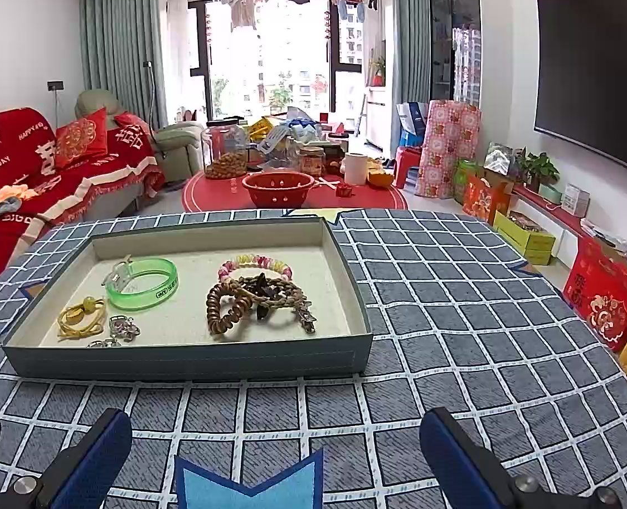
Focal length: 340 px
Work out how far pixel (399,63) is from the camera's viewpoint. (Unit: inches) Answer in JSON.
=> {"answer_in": 114.9}
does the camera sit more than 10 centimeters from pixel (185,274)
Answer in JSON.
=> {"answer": true}
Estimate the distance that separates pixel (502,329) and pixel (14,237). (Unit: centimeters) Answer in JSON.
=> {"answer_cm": 126.1}
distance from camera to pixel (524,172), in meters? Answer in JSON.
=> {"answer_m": 2.027}
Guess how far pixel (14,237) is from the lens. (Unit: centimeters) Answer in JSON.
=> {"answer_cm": 80.4}
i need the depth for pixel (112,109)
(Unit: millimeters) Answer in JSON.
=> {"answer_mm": 2270}
